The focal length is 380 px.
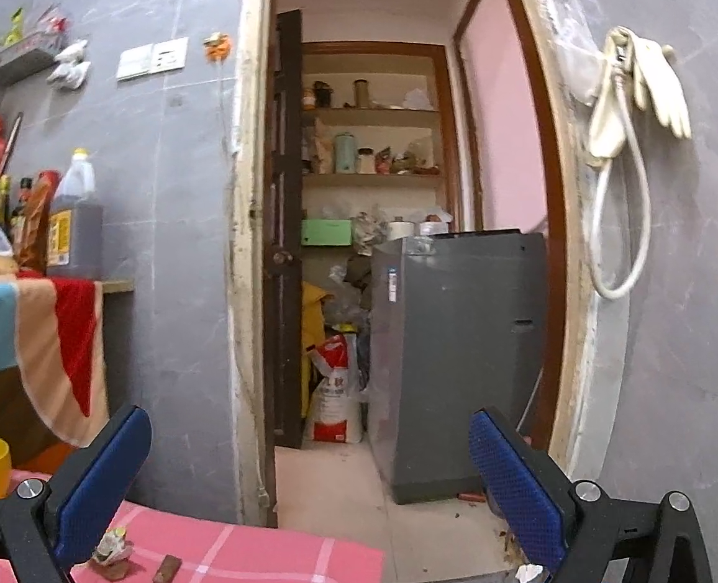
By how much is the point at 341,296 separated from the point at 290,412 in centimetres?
52.6

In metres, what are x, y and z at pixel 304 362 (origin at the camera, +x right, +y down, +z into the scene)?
(-0.219, 0.289, 1.527)

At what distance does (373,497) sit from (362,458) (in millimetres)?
274

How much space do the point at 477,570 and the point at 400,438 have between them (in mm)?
447

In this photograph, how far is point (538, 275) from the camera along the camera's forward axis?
105.3 cm

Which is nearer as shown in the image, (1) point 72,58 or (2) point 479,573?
(1) point 72,58

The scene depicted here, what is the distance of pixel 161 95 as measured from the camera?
2.014 feet

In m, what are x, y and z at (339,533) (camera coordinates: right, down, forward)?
(-0.033, 0.669, 0.907)

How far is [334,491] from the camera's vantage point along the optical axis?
1129mm

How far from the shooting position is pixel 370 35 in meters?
1.756

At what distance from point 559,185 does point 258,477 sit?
877mm

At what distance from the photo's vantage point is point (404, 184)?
1922 mm

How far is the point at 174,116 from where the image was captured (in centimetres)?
62.0

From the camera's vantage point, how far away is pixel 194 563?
0.243 metres

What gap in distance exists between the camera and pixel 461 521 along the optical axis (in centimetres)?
94.6

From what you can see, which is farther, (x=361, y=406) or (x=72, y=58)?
(x=361, y=406)

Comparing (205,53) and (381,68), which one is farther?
(381,68)

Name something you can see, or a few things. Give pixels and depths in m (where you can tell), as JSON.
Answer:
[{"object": "wrapper", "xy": [115, 544], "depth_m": 0.216}, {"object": "open doorway", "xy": [402, 256], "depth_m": 0.999}, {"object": "grey appliance", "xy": [458, 361], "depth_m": 1.031}, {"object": "hose", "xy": [630, 131]}]
